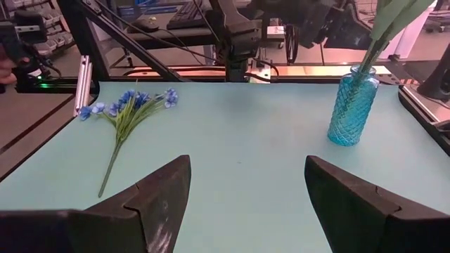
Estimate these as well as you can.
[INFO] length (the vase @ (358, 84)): 12.7 centimetres
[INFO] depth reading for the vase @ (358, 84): 34.5 centimetres
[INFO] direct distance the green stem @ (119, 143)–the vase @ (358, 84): 43.0 centimetres
